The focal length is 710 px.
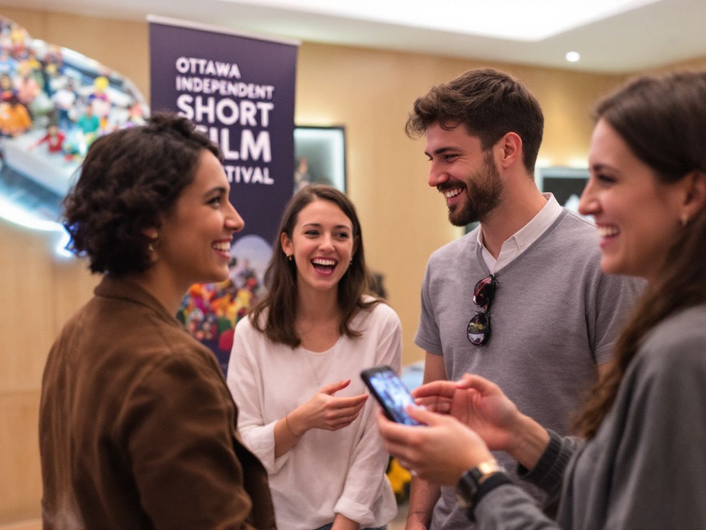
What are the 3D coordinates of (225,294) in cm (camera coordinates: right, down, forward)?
(-73, 17, 409)

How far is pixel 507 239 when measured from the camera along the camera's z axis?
1960mm

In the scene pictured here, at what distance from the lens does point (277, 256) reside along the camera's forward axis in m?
2.56

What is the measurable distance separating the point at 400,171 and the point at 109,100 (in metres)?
2.73

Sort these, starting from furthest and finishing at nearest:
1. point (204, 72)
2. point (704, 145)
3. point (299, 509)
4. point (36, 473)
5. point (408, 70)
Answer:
1. point (408, 70)
2. point (36, 473)
3. point (204, 72)
4. point (299, 509)
5. point (704, 145)

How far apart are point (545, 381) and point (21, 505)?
439 cm

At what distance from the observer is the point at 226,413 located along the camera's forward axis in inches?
49.0

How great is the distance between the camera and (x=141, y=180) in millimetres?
1321

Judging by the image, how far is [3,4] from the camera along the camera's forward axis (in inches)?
189

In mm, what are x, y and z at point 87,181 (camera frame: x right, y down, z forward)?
(-511, -160, 1358)

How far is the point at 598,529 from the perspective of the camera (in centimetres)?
106

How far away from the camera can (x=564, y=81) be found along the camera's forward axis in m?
7.38

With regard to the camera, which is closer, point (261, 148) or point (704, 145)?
point (704, 145)

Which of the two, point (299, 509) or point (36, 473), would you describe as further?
point (36, 473)

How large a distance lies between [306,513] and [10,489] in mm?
3619

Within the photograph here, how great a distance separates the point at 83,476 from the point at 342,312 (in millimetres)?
1281

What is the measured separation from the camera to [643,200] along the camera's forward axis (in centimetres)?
111

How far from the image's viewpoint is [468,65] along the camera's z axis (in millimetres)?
6762

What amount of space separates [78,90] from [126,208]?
12.6 ft

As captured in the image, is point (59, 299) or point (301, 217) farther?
point (59, 299)

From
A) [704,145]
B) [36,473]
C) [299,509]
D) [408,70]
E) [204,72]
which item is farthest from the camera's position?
[408,70]

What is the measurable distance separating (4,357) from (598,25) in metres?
5.16

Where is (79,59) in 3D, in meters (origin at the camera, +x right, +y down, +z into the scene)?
(-1.83, -1.37, 4.72)
